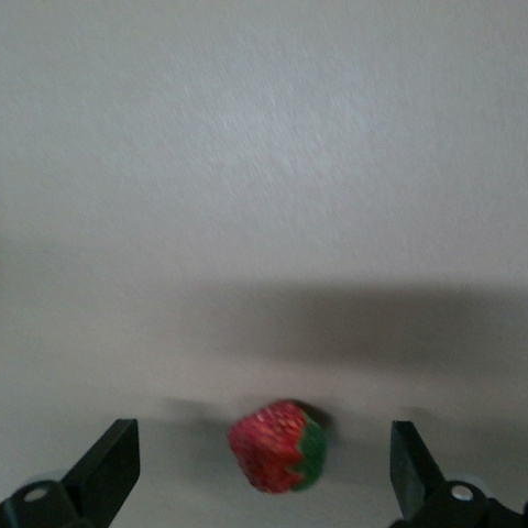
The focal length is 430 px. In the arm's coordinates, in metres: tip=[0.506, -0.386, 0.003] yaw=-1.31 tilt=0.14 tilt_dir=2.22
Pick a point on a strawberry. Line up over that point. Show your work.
Strawberry: pixel (278, 444)
Spot straight below the gripper: (266, 429)
Error right in the image ≈ 0.006 m
Error up in the image ≈ -0.003 m
Image right, in the arm's axes = (cos(yaw), sin(yaw)) = (cos(-1.31), sin(-1.31)) = (0.258, -0.966)
Image up, in the arm's axes = (-sin(yaw), cos(yaw)) = (0.966, 0.258)
Move = error right × image right + error up × image up = 0.006 × (0.258, -0.966) + (-0.003) × (0.966, 0.258) = (-0.001, -0.007) m
Goal = tip + move = (0.506, -0.386) + (-0.001, -0.007) = (0.505, -0.393) m
Distance to move = √((-0.001)² + (-0.007)²) = 0.007 m
Lined up to begin with (within 0.02 m)? 0.007 < 0.02, so yes
